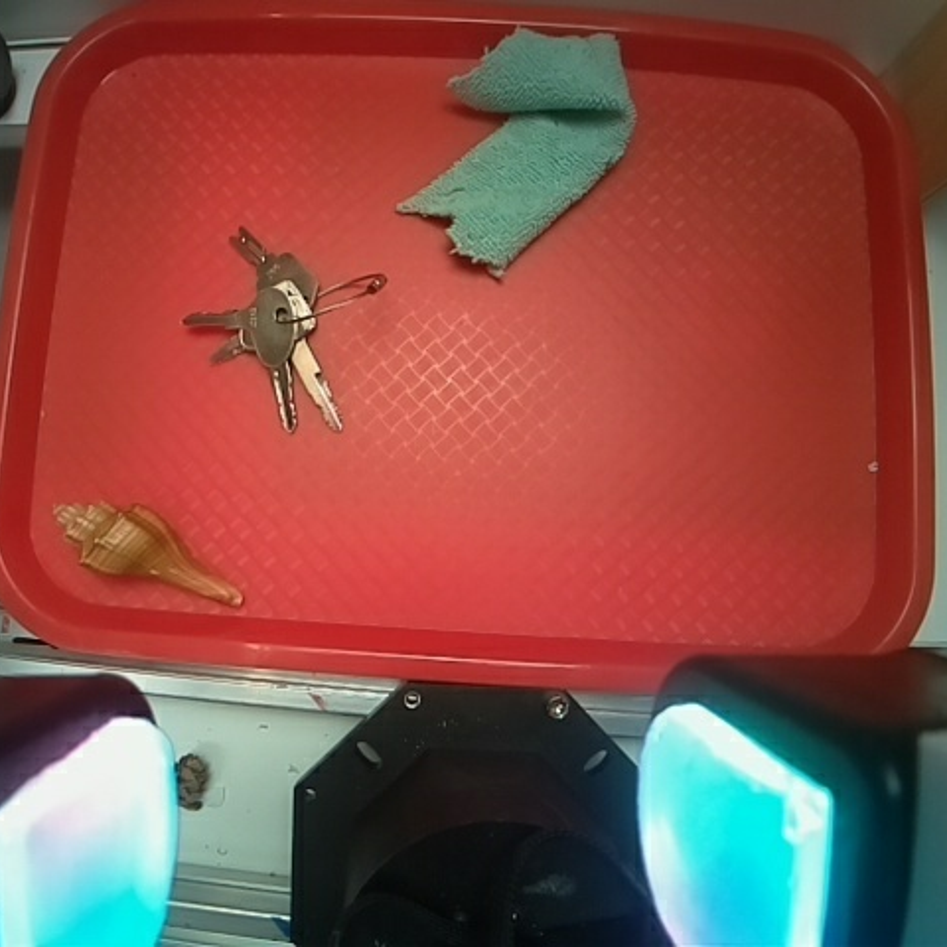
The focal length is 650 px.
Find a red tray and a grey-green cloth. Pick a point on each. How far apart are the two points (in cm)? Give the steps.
Red tray: at (632, 454), depth ≈ 28.2 cm
Grey-green cloth: at (561, 87), depth ≈ 27.4 cm
Offset across the image ≈ 16.3 cm
Depth offset = 28.2 - 27.4 = 0.8 cm
Distance = √(offset across the image² + depth offset²) = √(16.3² + 0.8²) = 16.3 cm
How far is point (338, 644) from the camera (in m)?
0.274
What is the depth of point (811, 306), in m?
0.284
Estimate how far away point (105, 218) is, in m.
0.302
